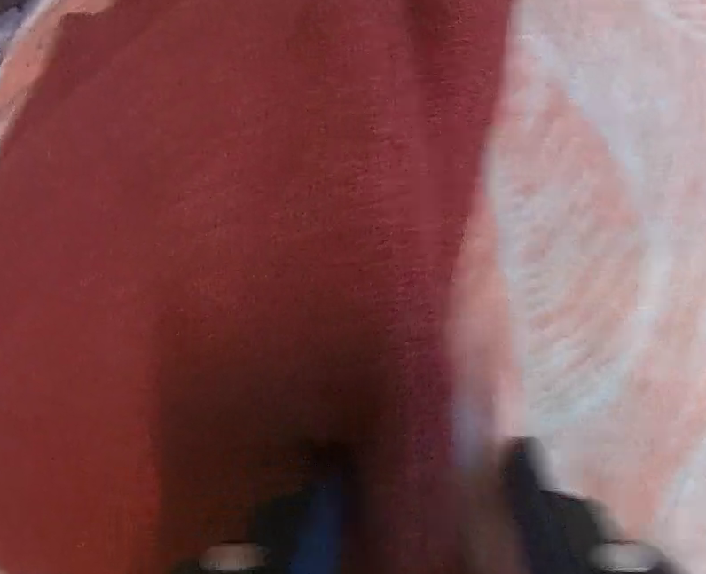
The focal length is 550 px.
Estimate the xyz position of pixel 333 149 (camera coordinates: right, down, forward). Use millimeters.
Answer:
(-6, -35, 135)

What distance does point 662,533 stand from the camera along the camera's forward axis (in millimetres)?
82

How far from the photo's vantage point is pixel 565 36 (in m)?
0.119

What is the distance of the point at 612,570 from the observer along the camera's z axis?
0.064 metres

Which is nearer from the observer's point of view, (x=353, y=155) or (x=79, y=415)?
(x=353, y=155)

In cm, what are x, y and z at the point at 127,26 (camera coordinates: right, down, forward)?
(-12.1, -13.6, 24.4)

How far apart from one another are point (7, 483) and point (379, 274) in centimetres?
19.4

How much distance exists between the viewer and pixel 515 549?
3.77 inches

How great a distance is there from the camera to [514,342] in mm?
109

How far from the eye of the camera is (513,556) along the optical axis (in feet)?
0.313

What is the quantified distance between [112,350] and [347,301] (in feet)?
0.306

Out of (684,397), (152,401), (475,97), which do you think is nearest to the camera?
(684,397)

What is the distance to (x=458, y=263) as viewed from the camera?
0.381 ft

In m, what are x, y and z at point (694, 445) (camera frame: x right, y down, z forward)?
(0.063, 0.029, 0.084)

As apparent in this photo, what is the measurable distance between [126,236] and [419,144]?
0.110 meters

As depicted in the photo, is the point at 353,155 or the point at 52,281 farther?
the point at 52,281

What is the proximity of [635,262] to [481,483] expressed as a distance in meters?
0.055

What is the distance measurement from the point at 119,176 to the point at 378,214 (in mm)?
122

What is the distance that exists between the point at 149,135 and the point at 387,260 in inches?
4.72

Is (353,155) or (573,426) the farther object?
(353,155)

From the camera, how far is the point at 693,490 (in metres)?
0.081

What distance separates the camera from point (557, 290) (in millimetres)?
106

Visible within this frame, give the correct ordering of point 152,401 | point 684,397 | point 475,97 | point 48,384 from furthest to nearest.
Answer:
point 48,384 > point 152,401 > point 475,97 > point 684,397
